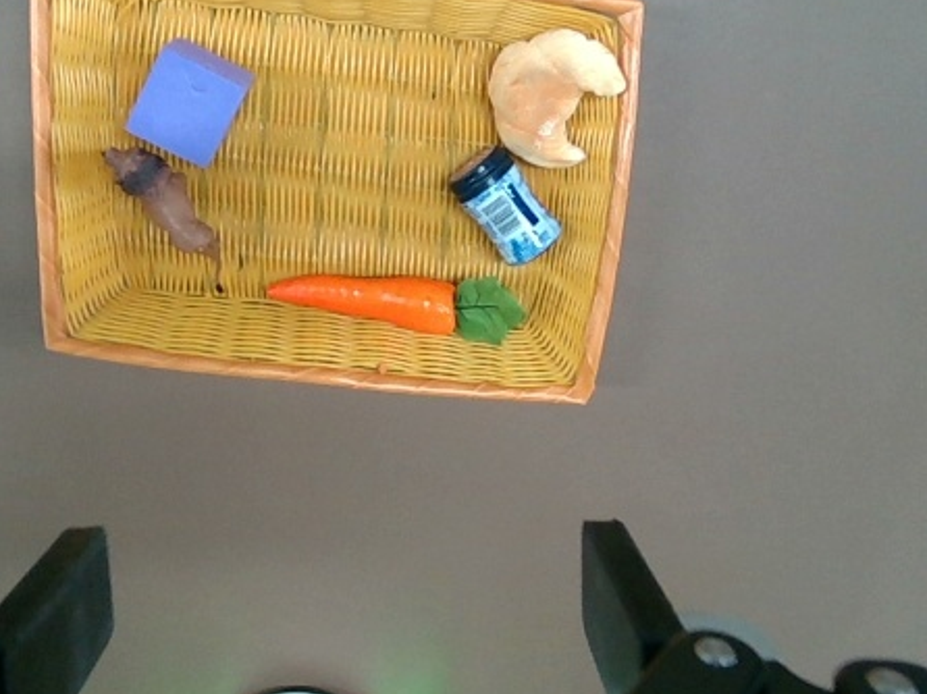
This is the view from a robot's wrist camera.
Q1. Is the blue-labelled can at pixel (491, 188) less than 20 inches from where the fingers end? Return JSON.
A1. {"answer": true}

